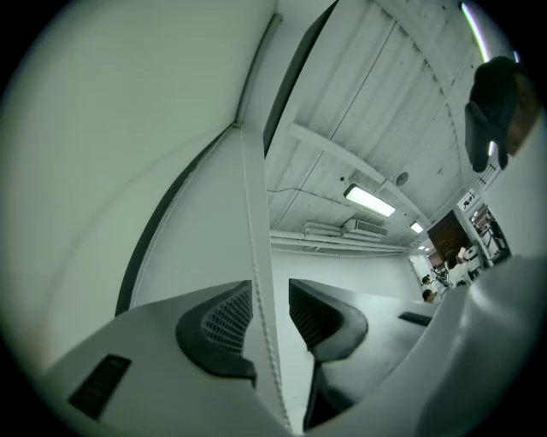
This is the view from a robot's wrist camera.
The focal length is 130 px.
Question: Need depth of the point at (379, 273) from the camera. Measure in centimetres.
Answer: 270.1 centimetres.

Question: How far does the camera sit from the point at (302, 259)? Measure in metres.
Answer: 2.156 metres.

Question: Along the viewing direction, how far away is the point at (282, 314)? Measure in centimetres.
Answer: 149.4 centimetres.

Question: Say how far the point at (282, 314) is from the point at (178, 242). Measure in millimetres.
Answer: 1817 millimetres.

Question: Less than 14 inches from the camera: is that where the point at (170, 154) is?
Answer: Yep.

